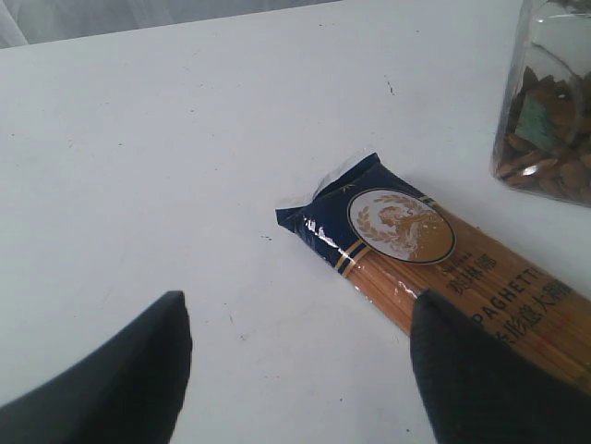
So how far away from us is the spot at (551, 136) in this picture, in cm?
Answer: 29.0
Estimate the true distance between the spot at (379, 22) and the spot at (429, 155). Use cm.
Answer: 28.8
camera to the spot at (429, 155) distance pls
Use cm.
Answer: 37.4
